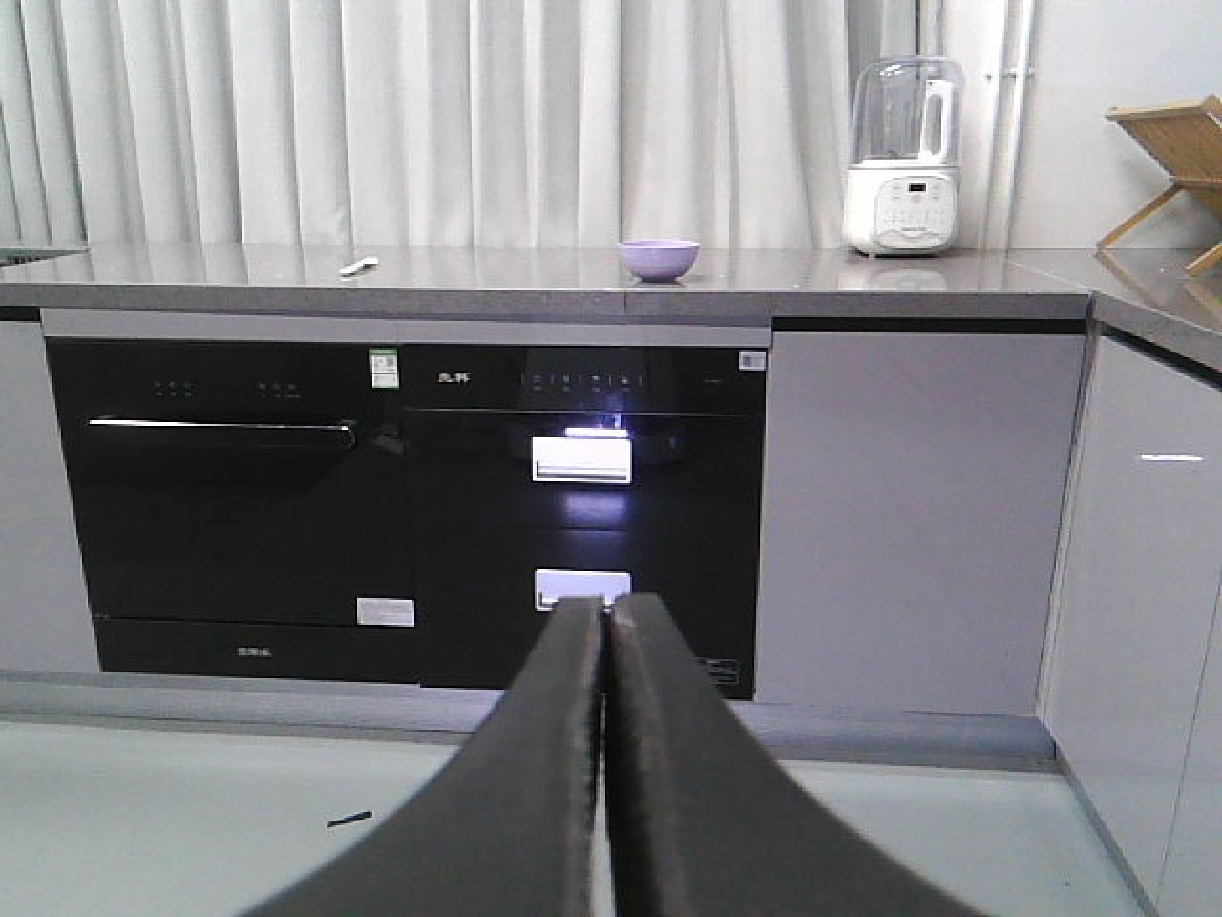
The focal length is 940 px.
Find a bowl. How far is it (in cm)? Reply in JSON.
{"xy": [663, 258], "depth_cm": 148.3}
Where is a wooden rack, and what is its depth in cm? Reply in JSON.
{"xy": [1188, 142], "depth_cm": 167.1}
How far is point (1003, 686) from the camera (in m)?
1.603
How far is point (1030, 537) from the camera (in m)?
1.517
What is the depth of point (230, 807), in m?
1.553
